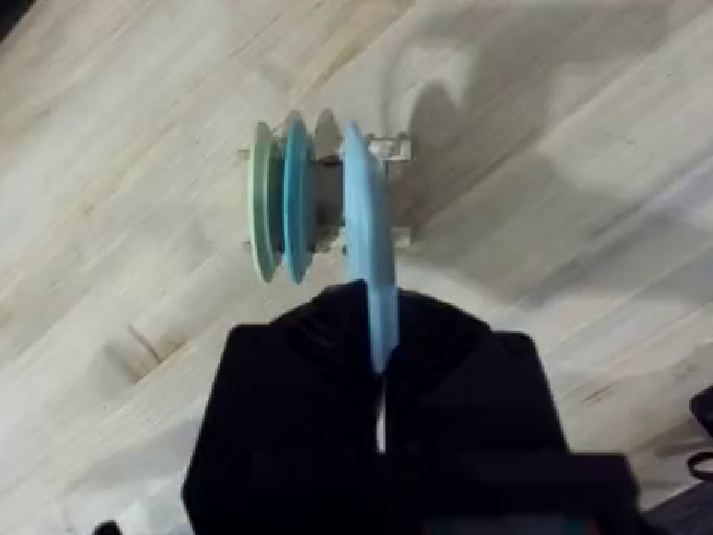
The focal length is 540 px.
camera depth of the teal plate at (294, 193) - 336 mm
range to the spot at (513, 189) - 419 mm
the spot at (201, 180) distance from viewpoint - 465 mm
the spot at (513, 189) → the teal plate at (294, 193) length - 181 mm
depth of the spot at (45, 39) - 462 mm
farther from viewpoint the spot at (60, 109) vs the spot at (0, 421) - the spot at (0, 421)
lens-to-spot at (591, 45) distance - 386 mm
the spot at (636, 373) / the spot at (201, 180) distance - 394 mm
